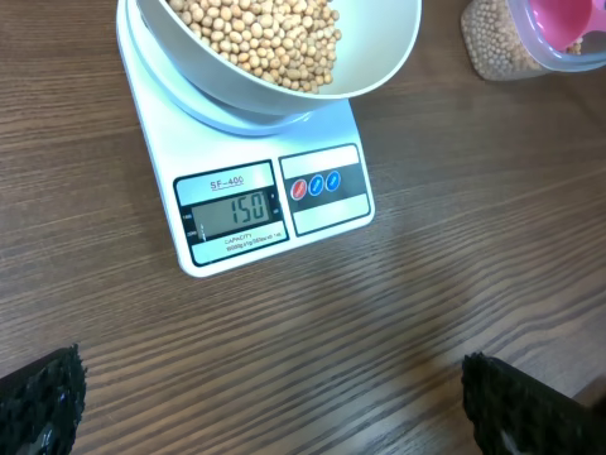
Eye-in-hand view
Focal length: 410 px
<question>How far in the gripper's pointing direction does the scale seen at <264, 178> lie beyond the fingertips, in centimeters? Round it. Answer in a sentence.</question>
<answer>In the pointing direction, the distance still to close between the jaws and the scale seen at <264, 178> is 19 cm.</answer>
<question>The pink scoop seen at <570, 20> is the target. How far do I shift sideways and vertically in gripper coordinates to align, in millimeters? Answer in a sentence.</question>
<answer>It's 265 mm to the right and 79 mm up in the gripper's frame.</answer>
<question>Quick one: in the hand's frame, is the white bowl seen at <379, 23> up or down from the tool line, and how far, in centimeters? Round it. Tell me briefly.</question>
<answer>Move the gripper 7 cm up.</answer>
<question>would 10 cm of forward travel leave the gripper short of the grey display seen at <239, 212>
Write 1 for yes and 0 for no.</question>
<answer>1</answer>
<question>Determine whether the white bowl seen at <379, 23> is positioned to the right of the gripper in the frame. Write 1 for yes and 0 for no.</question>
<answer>1</answer>
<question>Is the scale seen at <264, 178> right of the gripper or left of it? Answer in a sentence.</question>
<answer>Relative to my fingers, the scale seen at <264, 178> is on my left.</answer>
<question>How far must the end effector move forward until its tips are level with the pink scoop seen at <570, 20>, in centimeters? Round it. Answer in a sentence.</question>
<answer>Ignoring sideways offset, the pink scoop seen at <570, 20> is ahead of the fingertips along the gripper's axis by 35 cm.</answer>
